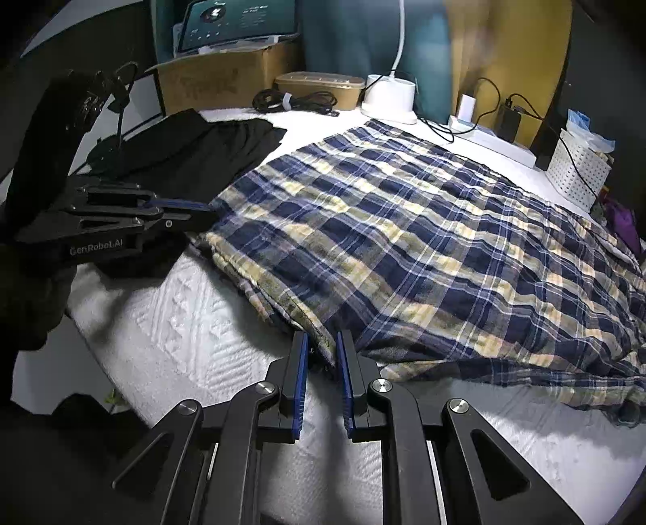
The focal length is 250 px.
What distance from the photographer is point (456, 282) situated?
139 millimetres

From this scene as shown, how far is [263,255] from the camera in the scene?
0.154 m

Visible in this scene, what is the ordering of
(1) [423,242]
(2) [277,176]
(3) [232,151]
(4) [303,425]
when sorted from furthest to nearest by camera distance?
(3) [232,151]
(2) [277,176]
(1) [423,242]
(4) [303,425]

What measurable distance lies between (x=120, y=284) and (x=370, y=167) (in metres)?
0.250

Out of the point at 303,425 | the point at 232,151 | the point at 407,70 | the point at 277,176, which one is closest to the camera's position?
the point at 303,425

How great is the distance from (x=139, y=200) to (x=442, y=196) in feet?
0.834

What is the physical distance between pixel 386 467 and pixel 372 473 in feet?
0.205

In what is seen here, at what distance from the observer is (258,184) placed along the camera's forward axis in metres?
0.203

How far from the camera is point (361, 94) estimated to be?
1.240ft

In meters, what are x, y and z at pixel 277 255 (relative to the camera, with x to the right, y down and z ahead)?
(-0.027, -0.012, 0.153)

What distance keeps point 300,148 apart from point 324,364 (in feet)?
0.816

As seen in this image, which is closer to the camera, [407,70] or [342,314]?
[342,314]

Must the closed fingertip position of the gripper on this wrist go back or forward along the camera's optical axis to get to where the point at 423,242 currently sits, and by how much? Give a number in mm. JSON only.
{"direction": "forward", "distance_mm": 31}

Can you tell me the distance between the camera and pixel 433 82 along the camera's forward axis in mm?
317

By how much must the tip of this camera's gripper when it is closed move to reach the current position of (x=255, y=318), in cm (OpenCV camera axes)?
(-4.0, -1.1, 1.2)

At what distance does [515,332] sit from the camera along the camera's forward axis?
111mm

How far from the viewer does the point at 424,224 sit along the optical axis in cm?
17.2

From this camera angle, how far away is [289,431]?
62 mm

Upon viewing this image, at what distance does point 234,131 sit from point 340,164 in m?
0.147

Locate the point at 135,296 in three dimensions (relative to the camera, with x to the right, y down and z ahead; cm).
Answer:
(-13.8, 1.6, 14.7)

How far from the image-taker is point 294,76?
0.365 m

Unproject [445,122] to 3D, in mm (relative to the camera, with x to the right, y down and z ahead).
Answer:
(250, -305, 386)

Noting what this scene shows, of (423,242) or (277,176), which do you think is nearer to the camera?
(423,242)

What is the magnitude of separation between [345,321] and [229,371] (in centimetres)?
6.9

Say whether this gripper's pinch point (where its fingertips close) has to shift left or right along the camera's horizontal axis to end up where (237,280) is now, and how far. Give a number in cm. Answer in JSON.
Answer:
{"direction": "left", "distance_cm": 5.2}

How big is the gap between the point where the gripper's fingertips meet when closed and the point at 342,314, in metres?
0.019

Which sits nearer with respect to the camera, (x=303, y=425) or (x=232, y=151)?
(x=303, y=425)
